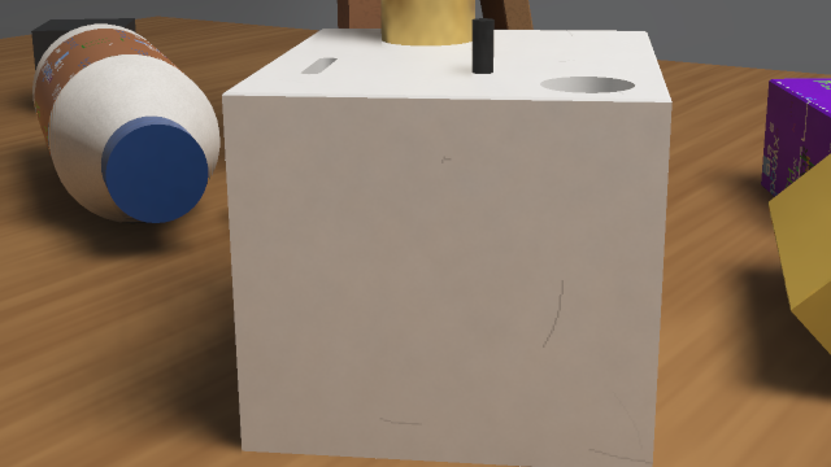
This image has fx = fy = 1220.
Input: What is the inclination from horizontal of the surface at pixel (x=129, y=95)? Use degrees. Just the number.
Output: 28
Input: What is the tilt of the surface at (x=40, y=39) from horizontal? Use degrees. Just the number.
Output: 90
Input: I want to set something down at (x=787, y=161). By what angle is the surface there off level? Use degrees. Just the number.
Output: 90
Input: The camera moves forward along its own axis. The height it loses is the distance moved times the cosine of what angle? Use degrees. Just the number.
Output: 73
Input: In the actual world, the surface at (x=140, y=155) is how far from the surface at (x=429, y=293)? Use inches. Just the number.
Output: 6.0
